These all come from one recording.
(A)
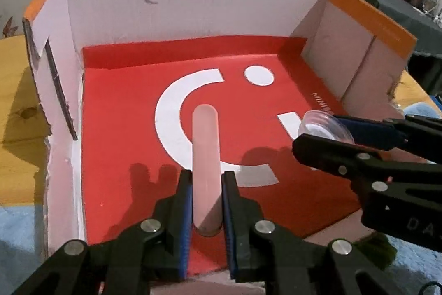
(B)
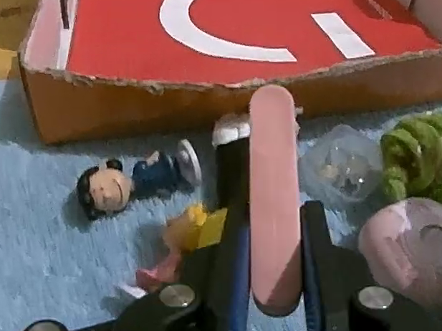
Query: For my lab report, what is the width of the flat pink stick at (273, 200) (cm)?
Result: 1.3 cm.
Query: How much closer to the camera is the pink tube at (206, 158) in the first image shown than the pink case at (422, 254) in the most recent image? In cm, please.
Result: 3.4 cm.
